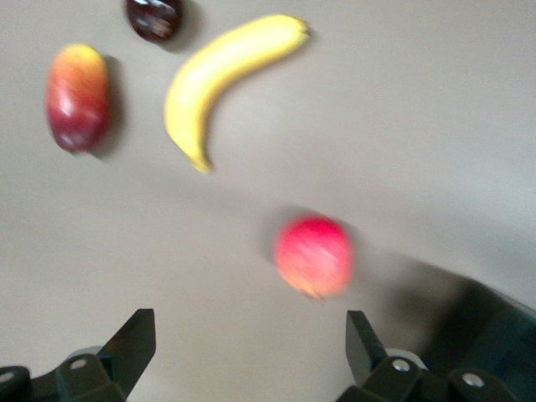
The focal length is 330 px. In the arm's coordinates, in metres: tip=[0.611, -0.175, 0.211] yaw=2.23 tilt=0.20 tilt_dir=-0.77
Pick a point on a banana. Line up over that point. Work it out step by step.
Banana: at (244, 49)
Spot straight below the gripper: (290, 251)
Offset right in the image ≈ -0.046 m
Offset up in the image ≈ 0.197 m
Image right, in the arm's axes = (cos(yaw), sin(yaw)) = (cos(2.23), sin(2.23)) = (-0.612, 0.790)
Image up, in the arm's axes = (-sin(yaw), cos(yaw)) = (-0.790, -0.612)
Move = offset right · image right + offset up · image up = -0.046 · (-0.612, 0.790) + 0.197 · (-0.790, -0.612) = (-0.127, -0.157) m
New position = tip + move = (0.611, -0.175) + (-0.127, -0.157) = (0.484, -0.332) m
Length of the move = √((-0.127)² + (-0.157)²) = 0.202 m
Lined up to begin with (within 0.02 m)? 0.202 ≥ 0.02, so no
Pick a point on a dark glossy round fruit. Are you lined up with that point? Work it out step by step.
Dark glossy round fruit: at (155, 18)
Spot straight below the gripper: (290, 251)
Offset right in the image ≈ -0.136 m
Offset up in the image ≈ 0.232 m
Image right, in the arm's axes = (cos(yaw), sin(yaw)) = (cos(2.23), sin(2.23)) = (-0.612, 0.790)
Image up, in the arm's axes = (-sin(yaw), cos(yaw)) = (-0.790, -0.612)
Move = offset right · image right + offset up · image up = -0.136 · (-0.612, 0.790) + 0.232 · (-0.790, -0.612) = (-0.100, -0.249) m
New position = tip + move = (0.611, -0.175) + (-0.100, -0.249) = (0.511, -0.424) m
Length of the move = √((-0.100)² + (-0.249)²) = 0.268 m
Lined up (within 0.02 m)? 0.268 ≥ 0.02, so no
